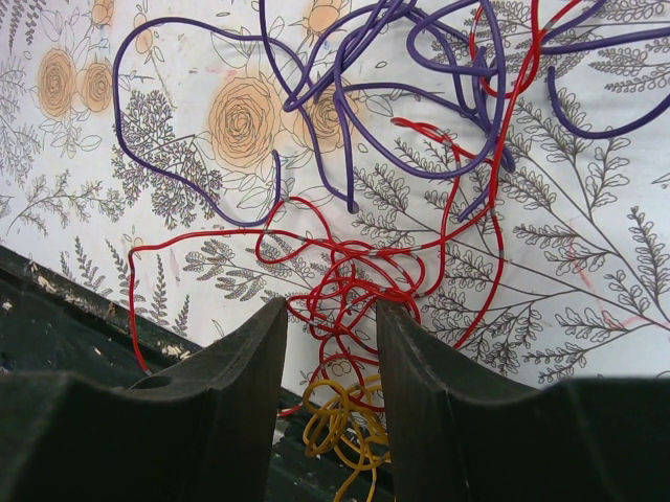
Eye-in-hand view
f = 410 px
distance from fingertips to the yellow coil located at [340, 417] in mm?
49 millimetres

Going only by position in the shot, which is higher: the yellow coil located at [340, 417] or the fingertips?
the fingertips

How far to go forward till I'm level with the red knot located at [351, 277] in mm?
13 millimetres

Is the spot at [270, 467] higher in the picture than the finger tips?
no

